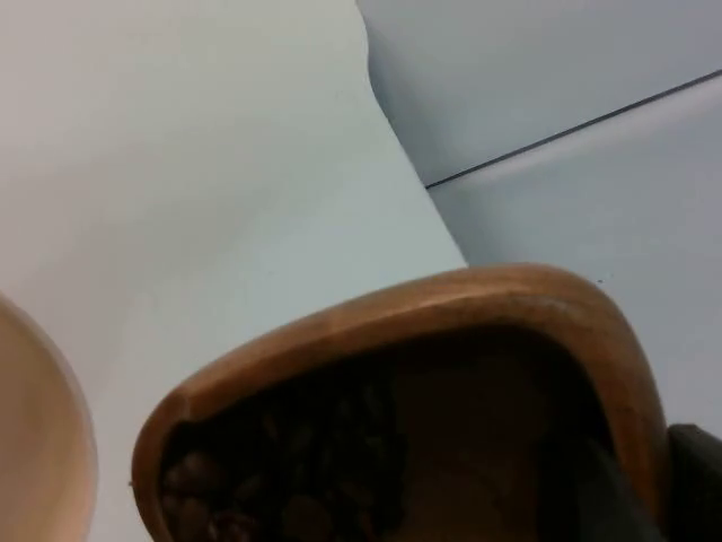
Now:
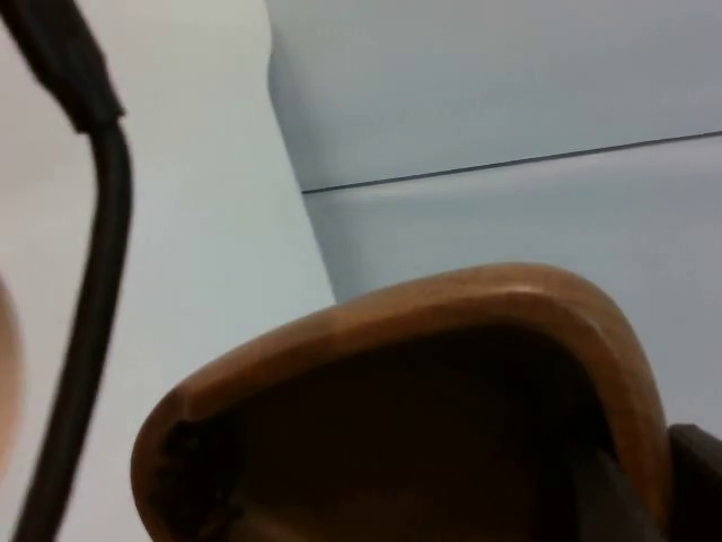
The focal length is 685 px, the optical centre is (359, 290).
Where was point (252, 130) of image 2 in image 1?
[357, 132]
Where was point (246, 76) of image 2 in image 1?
[342, 78]
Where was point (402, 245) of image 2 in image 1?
[541, 219]
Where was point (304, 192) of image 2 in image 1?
[431, 184]
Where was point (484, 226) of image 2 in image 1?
[630, 180]
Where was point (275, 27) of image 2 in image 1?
[368, 21]
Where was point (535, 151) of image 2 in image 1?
[672, 82]
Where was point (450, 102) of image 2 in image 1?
[562, 50]
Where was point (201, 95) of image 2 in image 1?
[297, 109]
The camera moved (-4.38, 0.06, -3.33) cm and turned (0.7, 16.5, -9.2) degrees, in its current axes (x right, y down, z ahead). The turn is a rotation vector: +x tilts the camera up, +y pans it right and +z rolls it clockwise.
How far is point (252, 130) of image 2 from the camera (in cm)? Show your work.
Match in image 1: (357, 132)
Lens distortion: small
Corrected for the turn = (357, 132) rotated by (-0.7, -16.5, 9.2) degrees = (181, 120)
Parallax in x = 181 - 252 = -71 px
Pixels from centre = 181 - 359 = -178 px
Depth = (focal length * move right - pixels from centre * move ahead) / parallax = (685 * (-4.38) - (-178) * (-3.33)) / (-71) = (-3000.3 - 592.74) / (-71) = -3593.04 / (-71) = 50.6 cm
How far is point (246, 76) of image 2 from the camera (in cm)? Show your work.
Match in image 1: (342, 78)
Lens distortion: small
Corrected for the turn = (342, 78) rotated by (-0.7, -16.5, 9.2) degrees = (175, 62)
Parallax in x = 175 - 246 = -71 px
Pixels from centre = 175 - 359 = -184 px
Depth = (focal length * move right - pixels from centre * move ahead) / parallax = (685 * (-4.38) - (-184) * (-3.33)) / (-71) = (-3000.3 - 612.72) / (-71) = -3613.02 / (-71) = 50.9 cm
